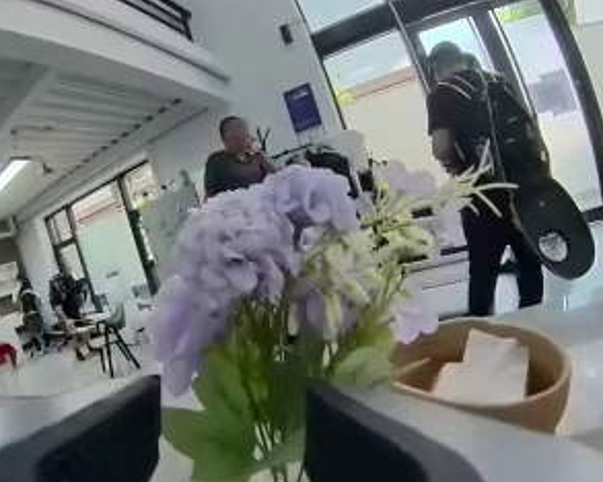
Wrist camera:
Let me know the depth of pixel <143, 132>.
Answer: 3.5 meters
Give the pixel coordinates of the wooden bowl. Write "NOT_FOUND" for anything that's not in the picture.
Answer: <480, 371>
Which one's further back, pixel <373, 147> or pixel <75, 252>?
Answer: Pixel <75, 252>
